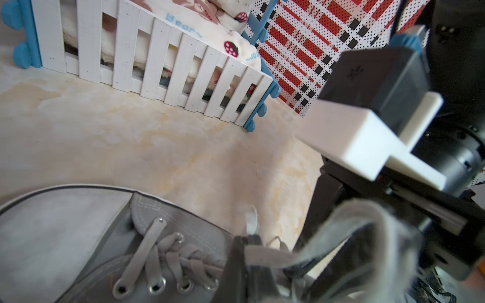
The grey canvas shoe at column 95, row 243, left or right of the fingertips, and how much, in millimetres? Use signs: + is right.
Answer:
-90
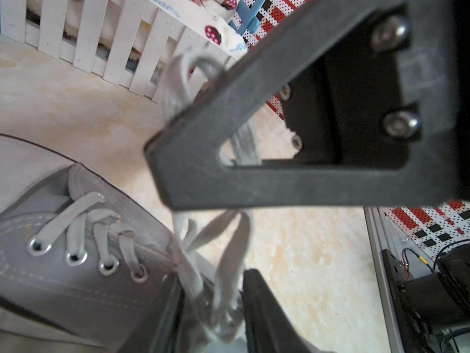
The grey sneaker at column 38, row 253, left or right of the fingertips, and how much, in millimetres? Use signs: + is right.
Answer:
-79
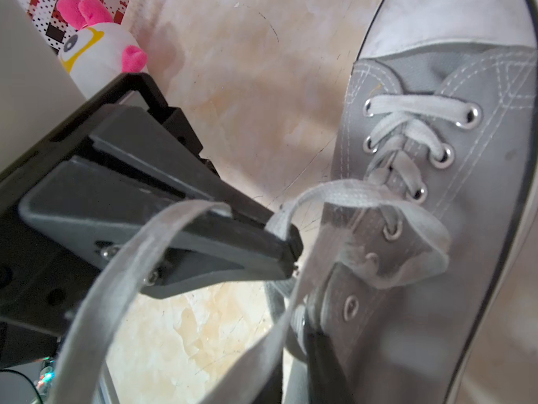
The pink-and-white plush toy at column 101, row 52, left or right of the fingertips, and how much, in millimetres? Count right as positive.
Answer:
-208
